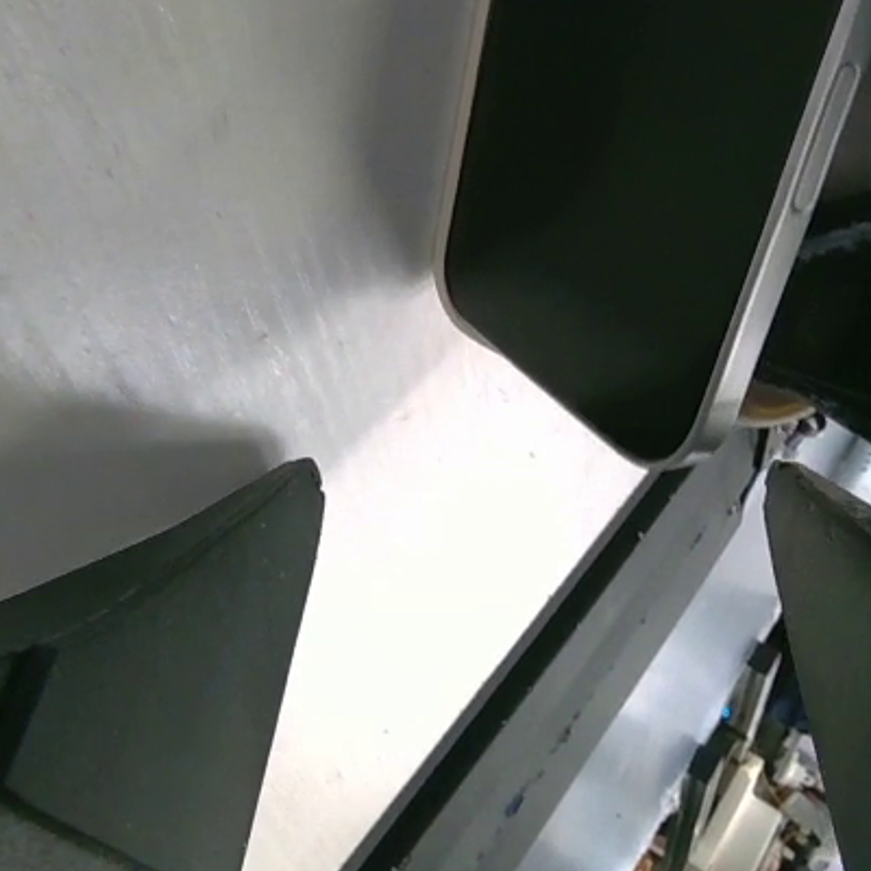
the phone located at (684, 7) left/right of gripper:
Right.
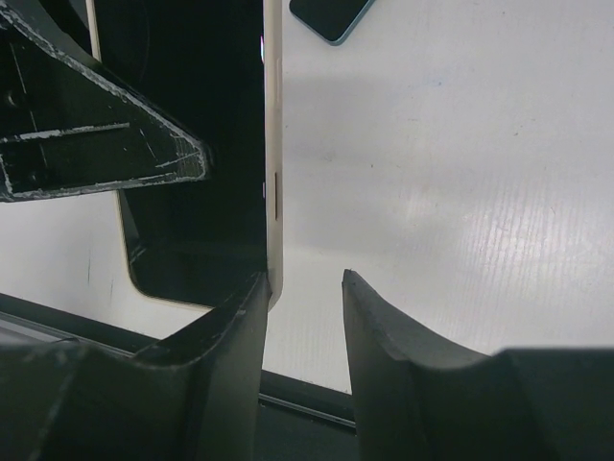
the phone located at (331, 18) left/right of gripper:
Right.
